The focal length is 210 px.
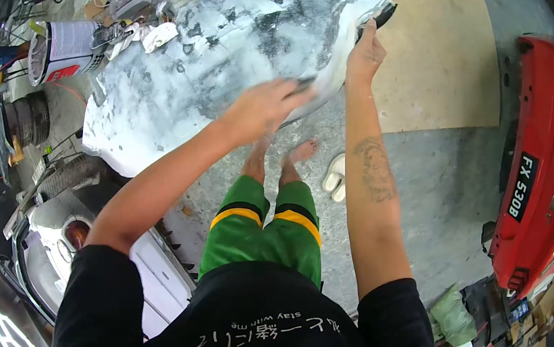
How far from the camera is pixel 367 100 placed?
308mm

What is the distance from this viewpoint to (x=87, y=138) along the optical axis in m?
0.50

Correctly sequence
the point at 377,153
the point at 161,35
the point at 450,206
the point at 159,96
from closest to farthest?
the point at 377,153
the point at 161,35
the point at 159,96
the point at 450,206

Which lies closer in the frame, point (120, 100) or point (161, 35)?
point (161, 35)

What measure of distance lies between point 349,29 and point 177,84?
1.202ft

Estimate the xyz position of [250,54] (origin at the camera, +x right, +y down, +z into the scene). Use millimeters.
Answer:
(-48, -224, 357)

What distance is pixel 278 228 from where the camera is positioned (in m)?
0.60

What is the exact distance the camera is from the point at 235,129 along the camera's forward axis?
12.07 inches

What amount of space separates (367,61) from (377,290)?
34.1cm

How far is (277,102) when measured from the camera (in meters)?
0.30

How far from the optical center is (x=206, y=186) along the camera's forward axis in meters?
1.44

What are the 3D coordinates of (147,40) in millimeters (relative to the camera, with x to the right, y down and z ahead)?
(-283, -293, 338)

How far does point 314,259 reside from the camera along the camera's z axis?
533 millimetres

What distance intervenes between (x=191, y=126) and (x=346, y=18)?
38.7 centimetres

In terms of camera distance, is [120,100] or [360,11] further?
[120,100]

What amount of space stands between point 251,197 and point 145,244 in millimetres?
1019

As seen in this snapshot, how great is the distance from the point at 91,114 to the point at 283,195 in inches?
29.57

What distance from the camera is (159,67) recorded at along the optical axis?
14.87 inches

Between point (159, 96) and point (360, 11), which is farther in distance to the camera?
point (159, 96)

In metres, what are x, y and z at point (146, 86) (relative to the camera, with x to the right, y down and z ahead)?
(-0.304, -0.205, 0.402)

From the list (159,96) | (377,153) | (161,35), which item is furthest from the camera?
(159,96)

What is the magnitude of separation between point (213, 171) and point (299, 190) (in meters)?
0.76

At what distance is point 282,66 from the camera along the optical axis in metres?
0.36
